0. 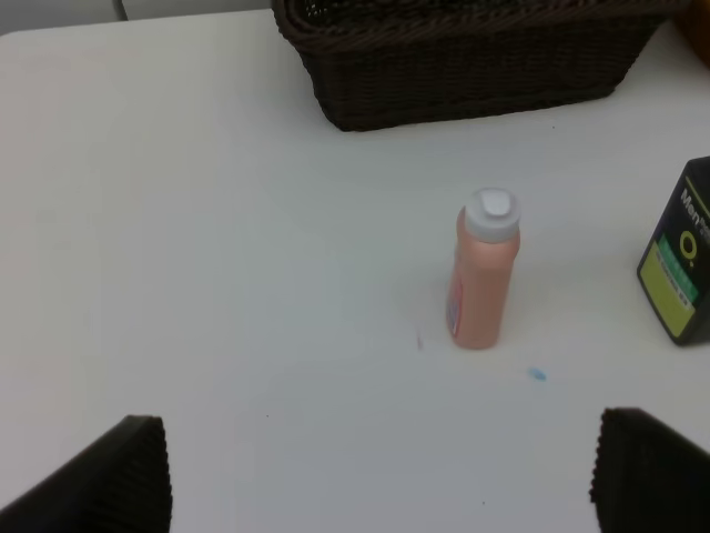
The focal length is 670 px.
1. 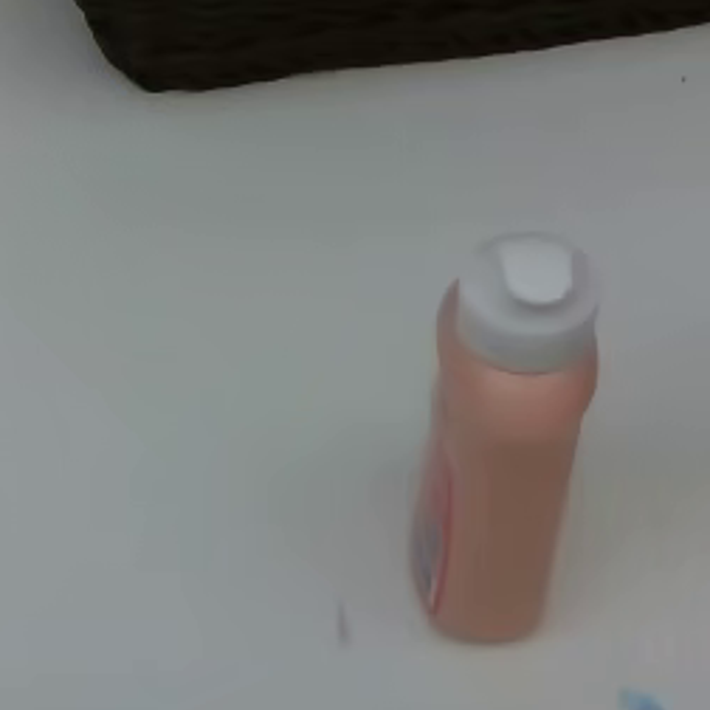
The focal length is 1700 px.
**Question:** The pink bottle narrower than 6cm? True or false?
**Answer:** true

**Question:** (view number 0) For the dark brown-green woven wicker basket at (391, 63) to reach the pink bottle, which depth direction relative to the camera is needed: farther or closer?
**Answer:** closer

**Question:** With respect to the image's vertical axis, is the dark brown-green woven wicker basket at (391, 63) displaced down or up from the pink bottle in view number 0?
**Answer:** up

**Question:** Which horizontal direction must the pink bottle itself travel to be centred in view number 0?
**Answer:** left

